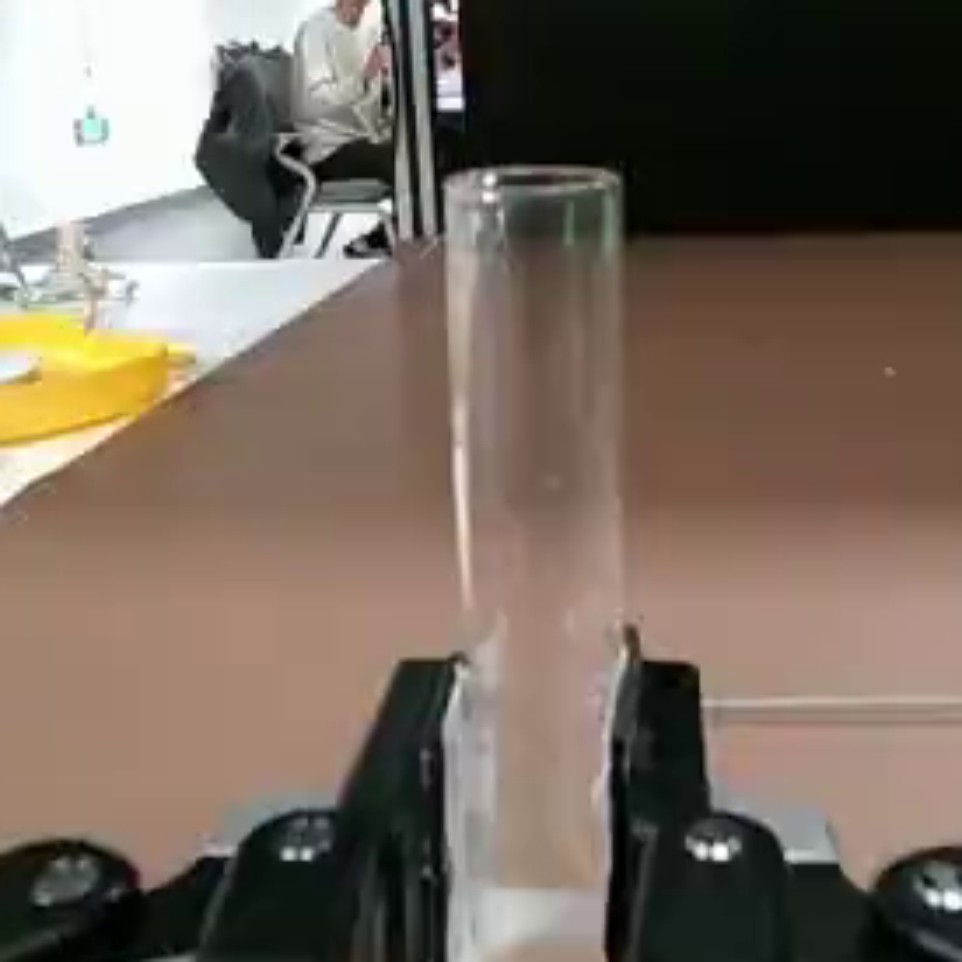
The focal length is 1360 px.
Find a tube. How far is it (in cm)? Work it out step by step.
Pixel: (533, 236)
Edges: (462, 611), (620, 609)
Size in the image = √((620 − 462)² + (611 − 609)²) = 158 px
Actual size ≈ 1.6 cm
Depth = focal length × actual size / size in the image = 1360 × 1.6 / 158 = 13.8 cm
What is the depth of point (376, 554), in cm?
54.6
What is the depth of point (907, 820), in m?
0.349
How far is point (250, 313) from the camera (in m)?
1.048
